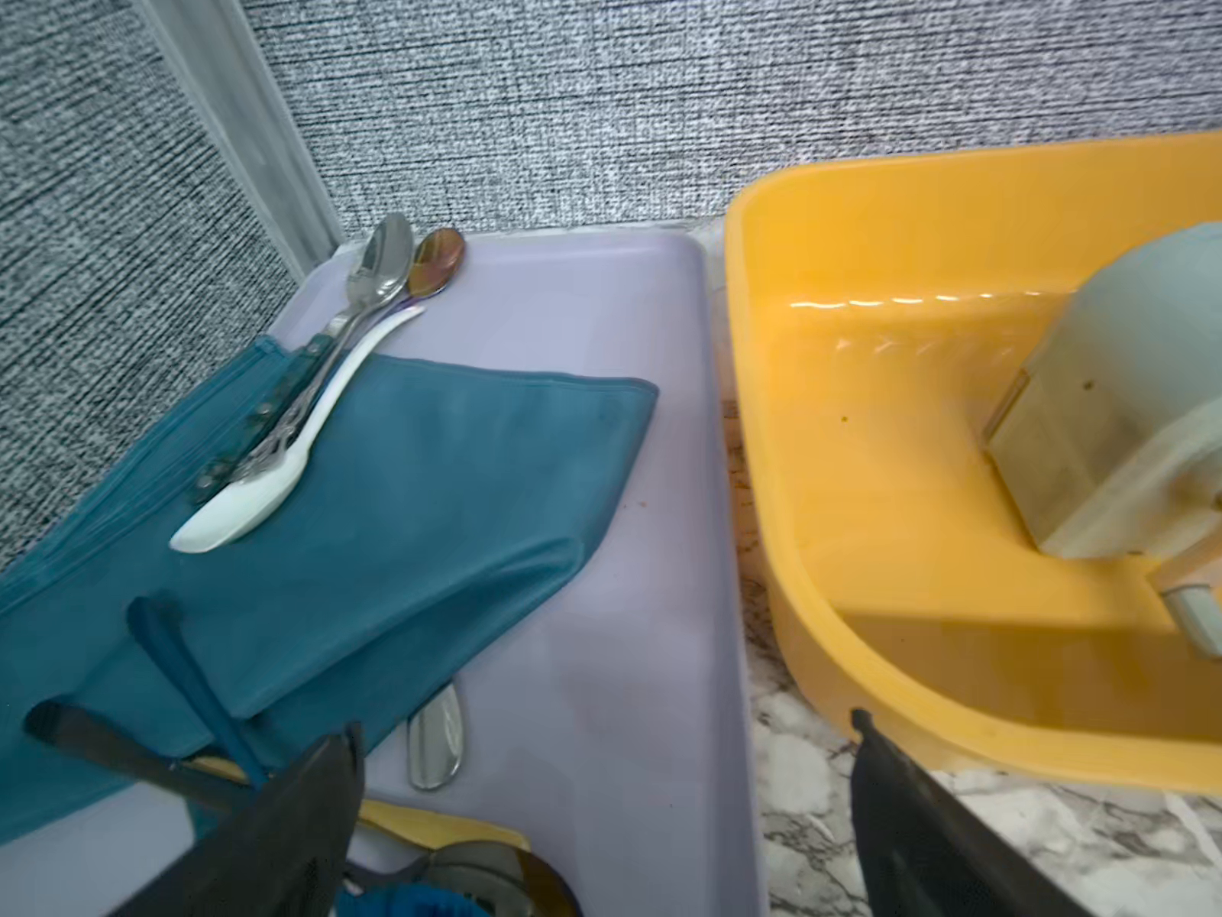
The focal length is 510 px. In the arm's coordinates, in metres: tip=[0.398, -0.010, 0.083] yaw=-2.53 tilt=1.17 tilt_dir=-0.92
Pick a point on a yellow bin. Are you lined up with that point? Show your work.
Yellow bin: pixel (907, 269)
Going straight down, the gripper lands at: (615, 823)
Offset right in the image ≈ 0.161 m
Offset up in the image ≈ 0.223 m
Image right, in the arm's axes = (cos(yaw), sin(yaw)) = (cos(-2.53), sin(-2.53)) = (-0.819, -0.574)
Image up, in the arm's axes = (-sin(yaw), cos(yaw)) = (0.574, -0.819)
Move = offset right × image right + offset up × image up = 0.161 × (-0.819, -0.574) + 0.223 × (0.574, -0.819) = (-0.004, -0.275) m
New position = tip + move = (0.398, -0.010) + (-0.004, -0.275) = (0.394, -0.285) m
Distance to move = √((-0.004)² + (-0.275)²) = 0.275 m
Lined up (within 0.02 m)? 0.275 ≥ 0.02, so no
